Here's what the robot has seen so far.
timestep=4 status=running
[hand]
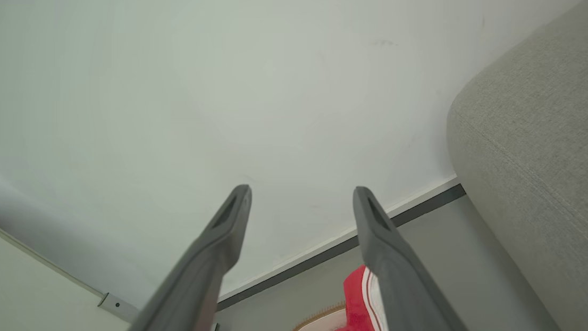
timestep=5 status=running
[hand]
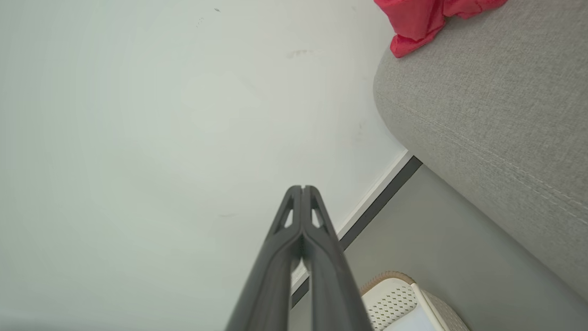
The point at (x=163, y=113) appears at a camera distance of fifty-five centimetres.
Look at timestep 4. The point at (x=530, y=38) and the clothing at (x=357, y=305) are forty-eight centimetres apart.
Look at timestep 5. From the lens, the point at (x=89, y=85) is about fifty-one centimetres away.
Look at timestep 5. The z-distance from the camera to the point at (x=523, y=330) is thirty-six centimetres.
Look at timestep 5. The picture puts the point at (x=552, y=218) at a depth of sixteen centimetres.
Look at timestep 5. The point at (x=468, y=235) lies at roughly fifty centimetres from the camera.
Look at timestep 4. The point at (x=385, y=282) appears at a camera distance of seven centimetres.
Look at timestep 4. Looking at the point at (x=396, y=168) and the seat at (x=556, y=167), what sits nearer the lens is the seat at (x=556, y=167).
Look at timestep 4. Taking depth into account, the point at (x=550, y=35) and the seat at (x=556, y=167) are twenty-one centimetres apart.
